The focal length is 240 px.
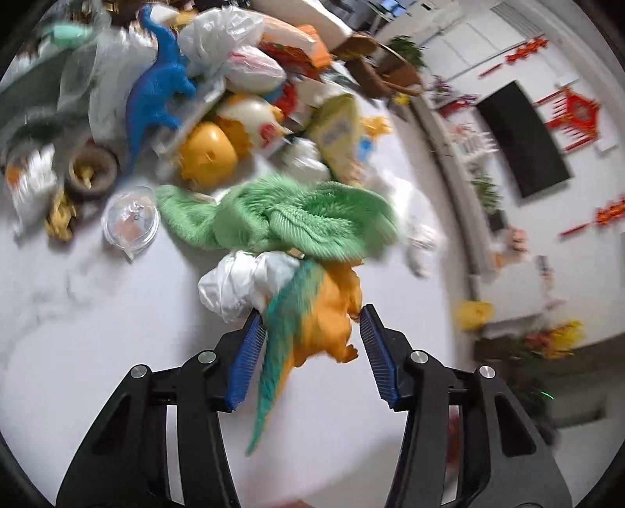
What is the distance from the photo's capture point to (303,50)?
0.586 feet

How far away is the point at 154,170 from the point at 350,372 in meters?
0.27

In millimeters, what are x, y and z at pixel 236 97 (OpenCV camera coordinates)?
(-67, -135, 168)

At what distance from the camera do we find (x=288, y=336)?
99 millimetres

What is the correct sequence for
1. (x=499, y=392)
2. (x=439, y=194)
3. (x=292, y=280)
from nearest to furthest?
(x=499, y=392)
(x=292, y=280)
(x=439, y=194)

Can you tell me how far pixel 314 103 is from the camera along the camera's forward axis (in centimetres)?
22.6

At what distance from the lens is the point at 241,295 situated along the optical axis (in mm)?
108

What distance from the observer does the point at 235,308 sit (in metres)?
0.11

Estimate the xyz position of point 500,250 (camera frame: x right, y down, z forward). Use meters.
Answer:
(1.830, -0.033, 1.855)

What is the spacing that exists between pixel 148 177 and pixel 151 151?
1.13 inches

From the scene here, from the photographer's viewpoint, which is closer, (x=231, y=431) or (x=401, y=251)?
(x=231, y=431)

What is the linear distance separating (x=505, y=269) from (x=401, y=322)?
230.8 centimetres

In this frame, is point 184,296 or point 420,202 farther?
point 420,202

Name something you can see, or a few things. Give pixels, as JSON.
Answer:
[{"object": "white table", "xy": [98, 313]}]

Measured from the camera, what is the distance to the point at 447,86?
216.9 centimetres

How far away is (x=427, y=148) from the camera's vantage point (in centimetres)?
256.7

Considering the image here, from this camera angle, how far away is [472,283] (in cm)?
212.2

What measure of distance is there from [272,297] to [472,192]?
106.09 inches
